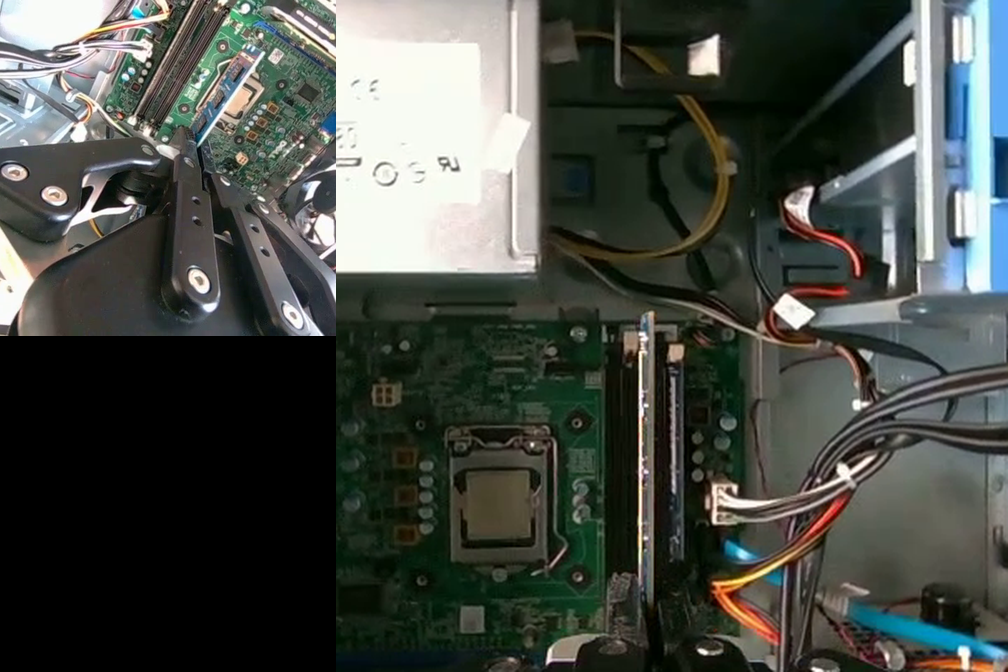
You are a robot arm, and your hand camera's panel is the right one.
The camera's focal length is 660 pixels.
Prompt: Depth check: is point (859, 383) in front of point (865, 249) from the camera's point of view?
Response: Yes

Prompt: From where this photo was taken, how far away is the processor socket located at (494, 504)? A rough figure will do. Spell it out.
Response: Thirty-one centimetres

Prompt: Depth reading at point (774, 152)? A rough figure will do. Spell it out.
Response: Thirty-three centimetres

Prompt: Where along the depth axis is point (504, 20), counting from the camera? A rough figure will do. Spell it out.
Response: Eighteen centimetres

